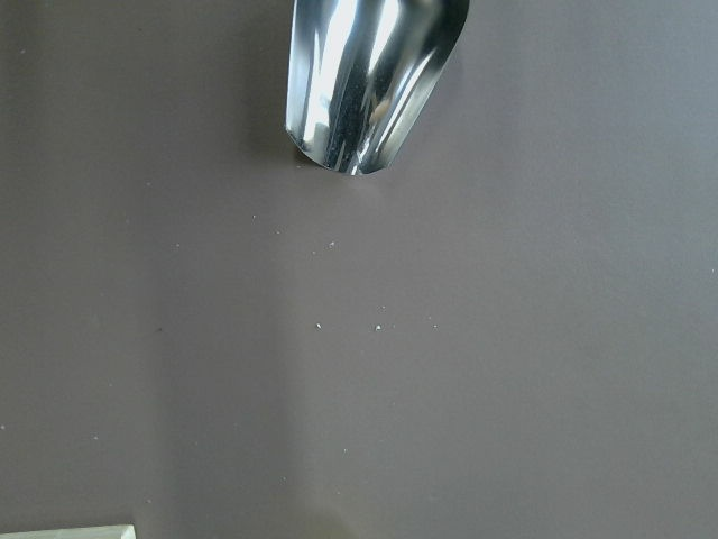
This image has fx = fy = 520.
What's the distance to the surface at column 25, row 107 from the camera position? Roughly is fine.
About 337 mm.
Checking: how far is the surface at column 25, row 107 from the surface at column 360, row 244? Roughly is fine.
They're about 236 mm apart.
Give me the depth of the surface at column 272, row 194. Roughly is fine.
That's 339 mm.
